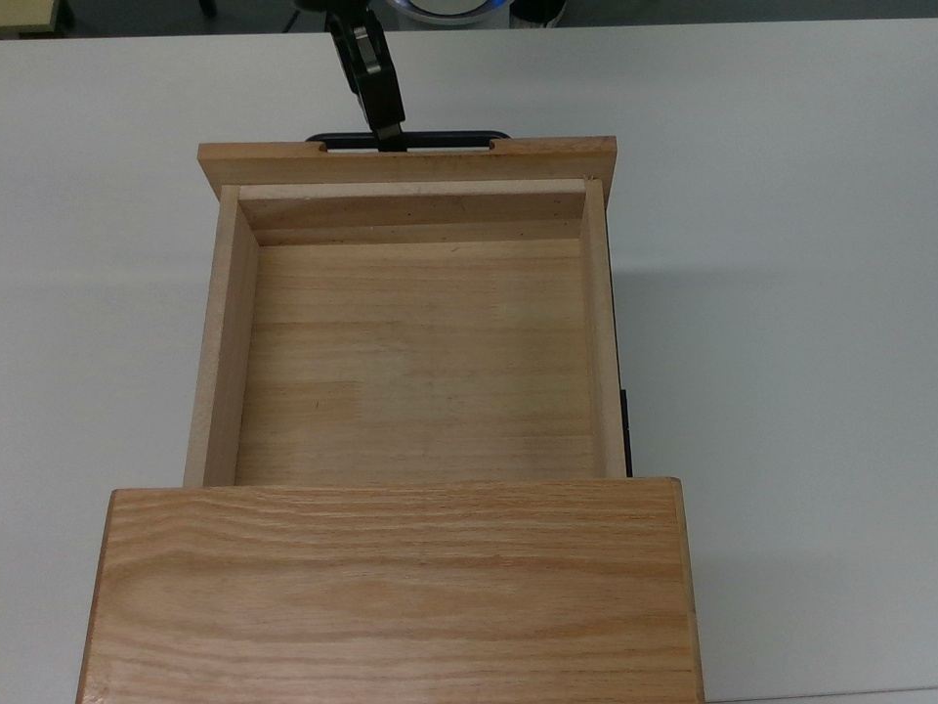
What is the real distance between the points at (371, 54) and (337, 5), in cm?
3.7
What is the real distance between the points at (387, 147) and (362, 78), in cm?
8.4
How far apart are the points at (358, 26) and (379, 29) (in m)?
0.026
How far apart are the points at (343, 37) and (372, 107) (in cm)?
5.5
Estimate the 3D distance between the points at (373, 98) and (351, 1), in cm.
6.4
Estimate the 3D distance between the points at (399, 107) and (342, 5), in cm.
7.8
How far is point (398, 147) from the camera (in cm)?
66.9
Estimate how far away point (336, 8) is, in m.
0.582
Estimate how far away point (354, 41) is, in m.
0.592
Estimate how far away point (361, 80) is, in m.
0.588
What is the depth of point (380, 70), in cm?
58.8
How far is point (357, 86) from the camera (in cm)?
63.3
